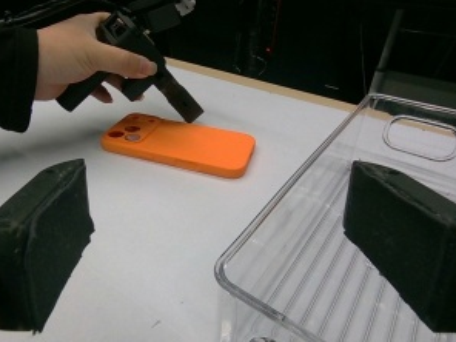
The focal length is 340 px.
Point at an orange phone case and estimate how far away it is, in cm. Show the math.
Location: (202, 148)
Edge pixels: (108, 129), (250, 158)
Size in the image = sqrt((250 - 108)**2 + (158 - 129)**2) = 145 px
Physical size ~ 15.1 cm
Depth = focal length * physical size / size in the image = 340 * 15.1 / 145 = 35.4 cm
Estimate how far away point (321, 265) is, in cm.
21.9
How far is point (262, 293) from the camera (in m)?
0.20
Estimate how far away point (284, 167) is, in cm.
32.4
